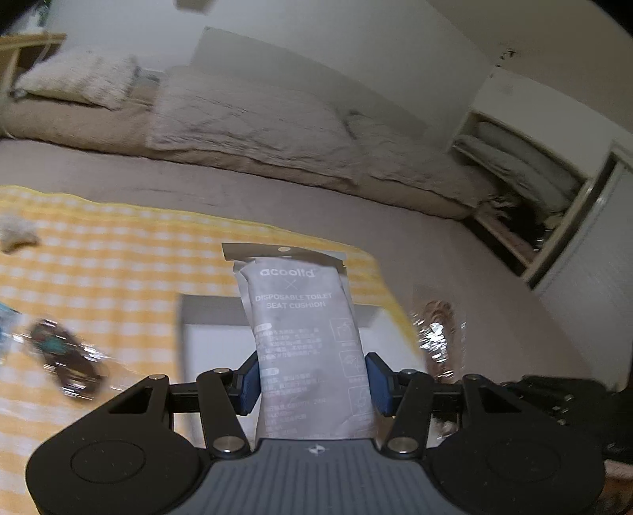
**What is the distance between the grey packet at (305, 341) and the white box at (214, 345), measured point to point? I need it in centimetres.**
23.4 centimetres.

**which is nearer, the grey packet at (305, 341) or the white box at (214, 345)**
The grey packet.

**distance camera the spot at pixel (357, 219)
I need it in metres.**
0.847 metres.

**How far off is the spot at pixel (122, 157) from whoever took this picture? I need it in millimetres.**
582 millimetres.

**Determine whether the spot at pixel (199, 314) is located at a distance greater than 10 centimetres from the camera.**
Yes.

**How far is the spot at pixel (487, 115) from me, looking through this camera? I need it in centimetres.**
119.1 centimetres.

